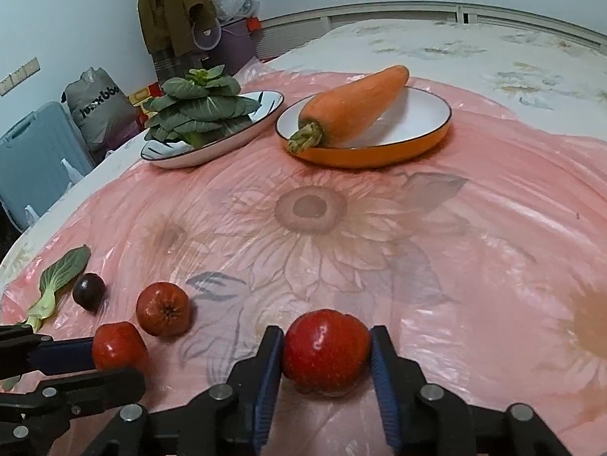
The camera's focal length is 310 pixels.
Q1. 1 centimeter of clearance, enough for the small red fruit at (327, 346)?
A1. no

